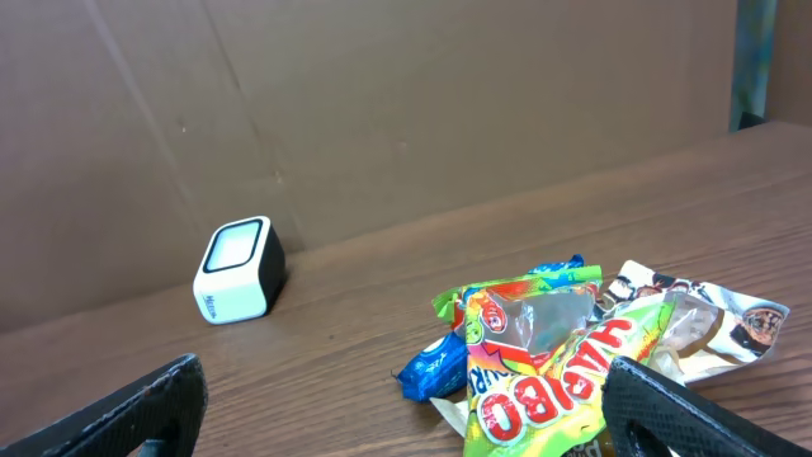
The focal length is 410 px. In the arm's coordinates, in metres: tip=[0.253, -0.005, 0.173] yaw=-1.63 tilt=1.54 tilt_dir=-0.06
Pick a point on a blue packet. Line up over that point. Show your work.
Blue packet: pixel (438, 368)
Going straight down, the gripper lands: below the picture
Offset right in the picture ≈ -0.016 m
Offset up in the picture ≈ 0.155 m
Picture right, in the arm's axes = (cos(yaw), sin(yaw)) = (cos(-1.63), sin(-1.63)) = (-0.059, -0.998)
Picture up, in the arm's axes = (-sin(yaw), cos(yaw)) = (0.998, -0.059)
Move = offset right × picture right + offset up × picture up = -0.016 × (-0.059, -0.998) + 0.155 × (0.998, -0.059) = (0.156, 0.007) m
New position = tip + move = (0.253, -0.005) + (0.156, 0.007) = (0.409, 0.002) m
Distance to move = √(0.156² + 0.007²) = 0.156 m
Lined up before moving (within 0.02 m)? 0.156 ≥ 0.02, so no
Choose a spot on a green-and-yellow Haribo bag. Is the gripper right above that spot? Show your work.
Green-and-yellow Haribo bag: pixel (558, 368)
Going straight down, the gripper lands: below the picture
Offset right in the picture ≈ 0.058 m
Offset up in the picture ≈ 0.105 m
Picture right, in the arm's axes = (cos(yaw), sin(yaw)) = (cos(-1.63), sin(-1.63)) = (-0.059, -0.998)
Picture up, in the arm's axes = (-sin(yaw), cos(yaw)) = (0.998, -0.059)
Move = offset right × picture right + offset up × picture up = 0.058 × (-0.059, -0.998) + 0.105 × (0.998, -0.059) = (0.101, -0.064) m
New position = tip + move = (0.253, -0.005) + (0.101, -0.064) = (0.354, -0.069) m
Distance to move = √(0.101² + (-0.064)²) = 0.120 m
Lined up (within 0.02 m)? 0.120 ≥ 0.02, so no
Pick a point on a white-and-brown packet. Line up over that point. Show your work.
White-and-brown packet: pixel (723, 317)
Going straight down, the gripper lands: below the picture
Offset right in the picture ≈ 0.167 m
Offset up in the picture ≈ 0.133 m
Picture right, in the arm's axes = (cos(yaw), sin(yaw)) = (cos(-1.63), sin(-1.63)) = (-0.059, -0.998)
Picture up, in the arm's axes = (-sin(yaw), cos(yaw)) = (0.998, -0.059)
Move = offset right × picture right + offset up × picture up = 0.167 × (-0.059, -0.998) + 0.133 × (0.998, -0.059) = (0.123, -0.175) m
New position = tip + move = (0.253, -0.005) + (0.123, -0.175) = (0.376, -0.180) m
Distance to move = √(0.123² + (-0.175)²) = 0.214 m
Lined up before moving (within 0.02 m)? 0.214 ≥ 0.02, so no
